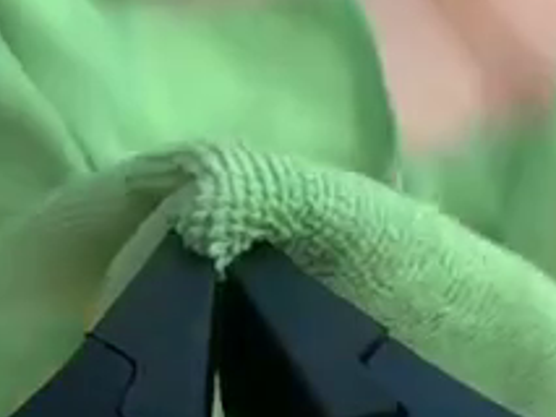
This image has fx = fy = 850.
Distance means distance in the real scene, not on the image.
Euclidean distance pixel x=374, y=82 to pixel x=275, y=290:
35.8 centimetres
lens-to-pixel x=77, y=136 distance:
35.9 centimetres
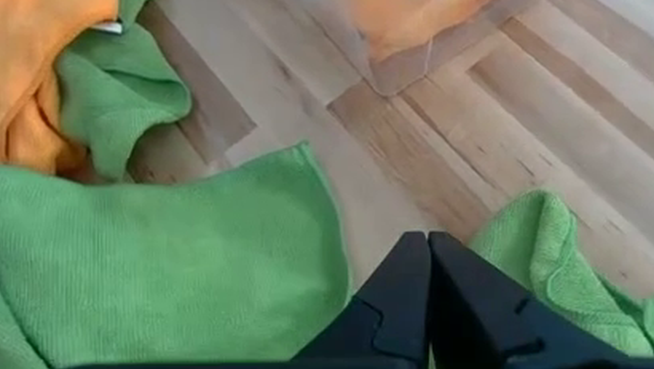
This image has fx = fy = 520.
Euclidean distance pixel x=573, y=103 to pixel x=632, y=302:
13.4 centimetres
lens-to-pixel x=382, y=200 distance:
33.1 centimetres
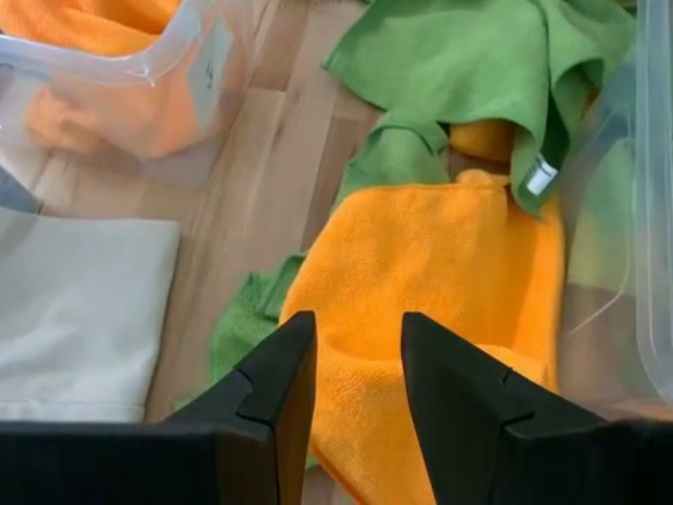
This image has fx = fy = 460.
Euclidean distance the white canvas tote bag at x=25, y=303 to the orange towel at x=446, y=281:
27.3 centimetres
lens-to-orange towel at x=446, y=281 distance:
28.5 centimetres
